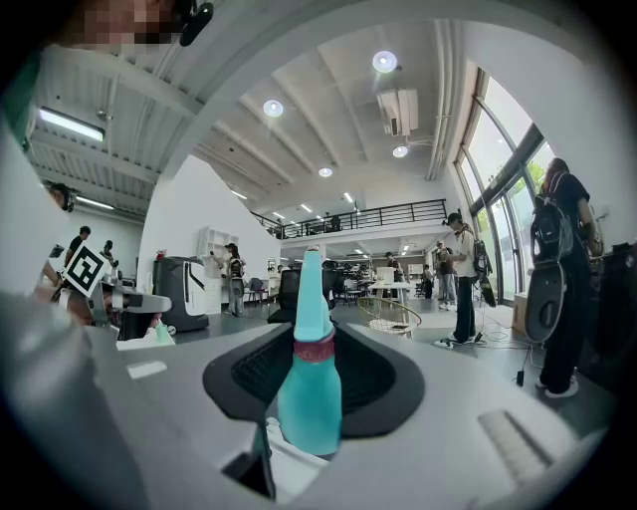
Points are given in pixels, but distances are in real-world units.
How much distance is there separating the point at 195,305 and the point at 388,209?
236.89 inches

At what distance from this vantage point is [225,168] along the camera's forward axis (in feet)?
18.102

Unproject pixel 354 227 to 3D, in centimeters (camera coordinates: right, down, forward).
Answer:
(157.3, -87.7, 594.1)

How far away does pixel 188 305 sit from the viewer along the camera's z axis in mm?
1601

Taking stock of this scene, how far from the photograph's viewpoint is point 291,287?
188.2cm

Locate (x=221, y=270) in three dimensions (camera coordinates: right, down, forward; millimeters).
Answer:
(-2219, 499, 3180)

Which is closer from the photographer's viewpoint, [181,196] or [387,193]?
[181,196]

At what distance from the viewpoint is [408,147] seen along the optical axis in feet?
13.967

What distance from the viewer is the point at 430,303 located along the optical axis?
357.3 centimetres

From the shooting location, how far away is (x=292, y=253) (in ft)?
23.960

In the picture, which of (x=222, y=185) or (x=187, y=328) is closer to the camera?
(x=187, y=328)

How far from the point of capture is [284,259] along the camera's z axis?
24.441 feet

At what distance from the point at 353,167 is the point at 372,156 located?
95.3cm

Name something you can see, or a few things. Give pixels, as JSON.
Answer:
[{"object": "bottle", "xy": [310, 387]}]

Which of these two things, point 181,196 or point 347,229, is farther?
point 347,229

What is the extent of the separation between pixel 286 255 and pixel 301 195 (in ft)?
9.850

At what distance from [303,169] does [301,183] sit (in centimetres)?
75.7

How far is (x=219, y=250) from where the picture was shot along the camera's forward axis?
3190 millimetres
